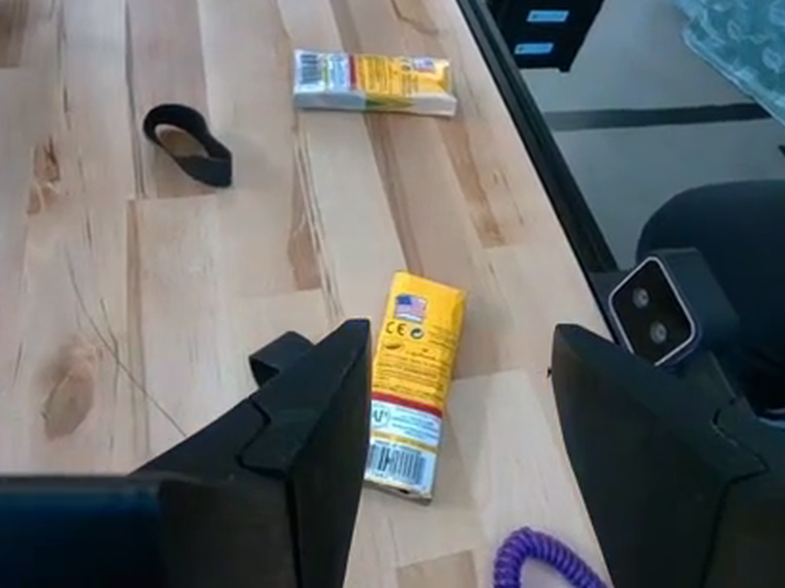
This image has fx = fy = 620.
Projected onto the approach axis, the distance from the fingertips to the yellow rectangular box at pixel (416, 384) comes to 12.9 cm.
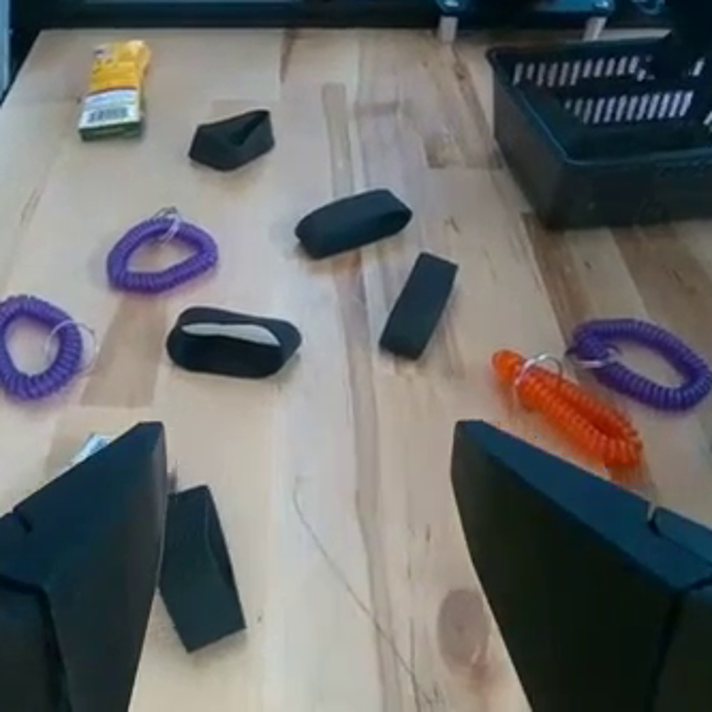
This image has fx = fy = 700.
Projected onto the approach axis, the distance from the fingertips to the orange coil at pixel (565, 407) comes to 15.1 cm.
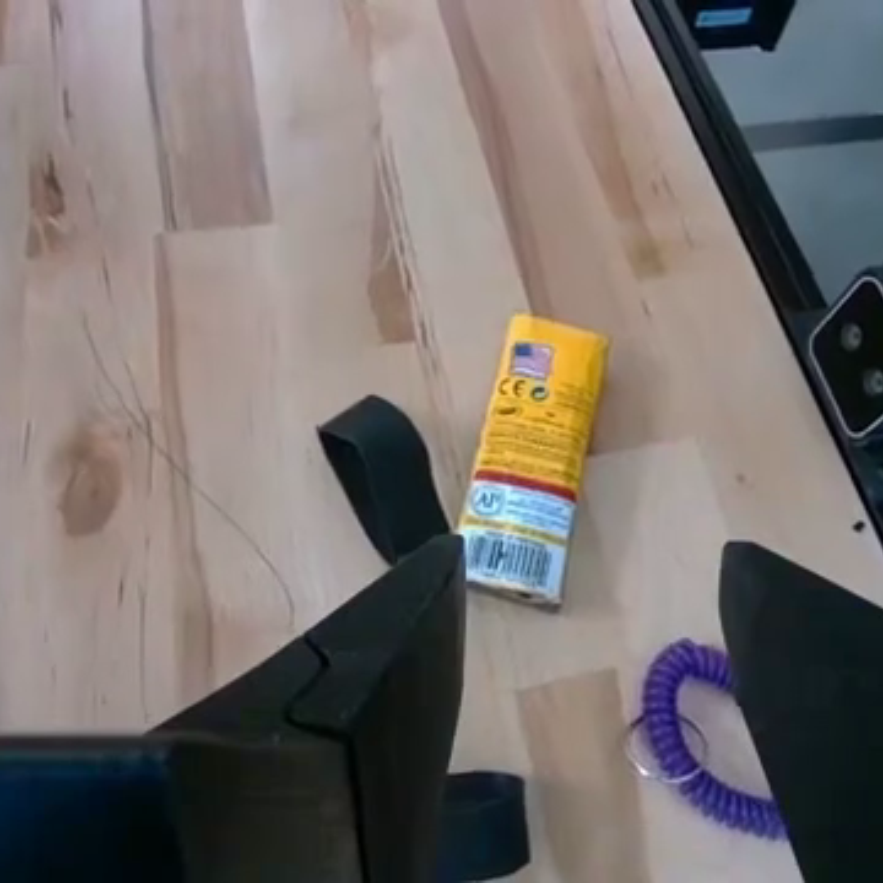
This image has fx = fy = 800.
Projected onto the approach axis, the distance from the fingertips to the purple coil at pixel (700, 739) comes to 9.2 cm.
